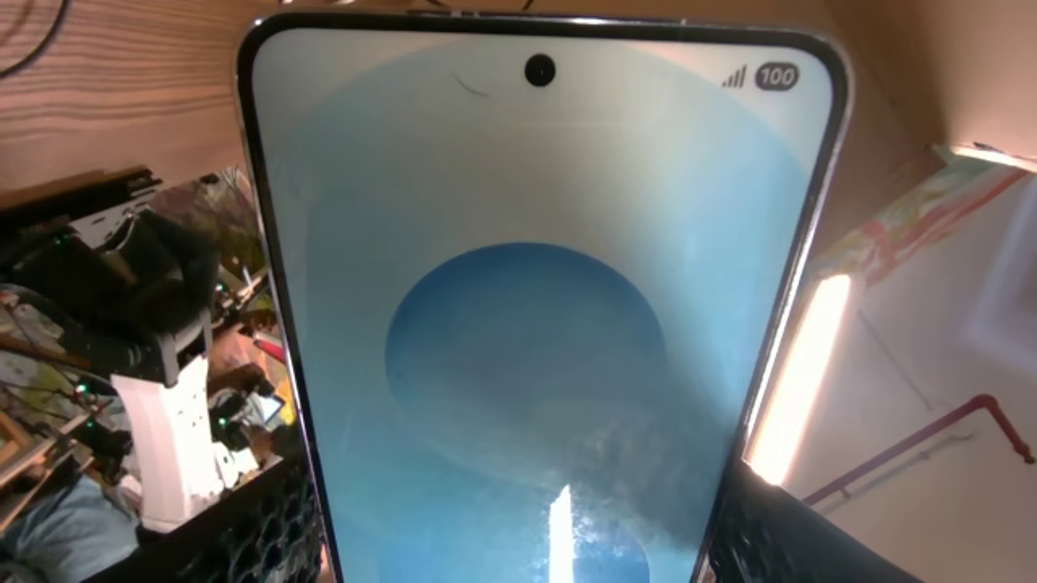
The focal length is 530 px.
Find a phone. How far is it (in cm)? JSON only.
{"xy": [541, 178], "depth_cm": 6.5}
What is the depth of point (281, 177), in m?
0.066
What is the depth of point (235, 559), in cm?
6.8
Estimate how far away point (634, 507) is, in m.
0.088
